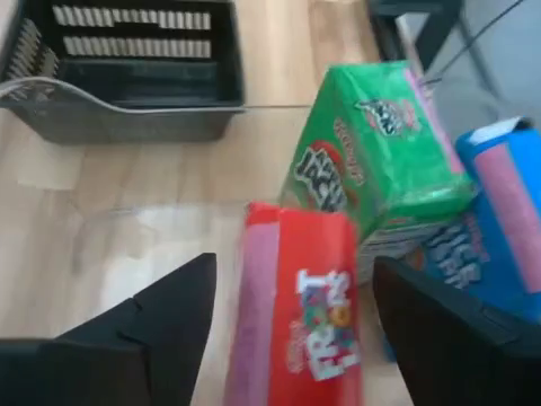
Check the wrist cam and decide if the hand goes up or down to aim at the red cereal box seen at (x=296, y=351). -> down
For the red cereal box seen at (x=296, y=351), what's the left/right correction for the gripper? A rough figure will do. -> 3 millimeters left
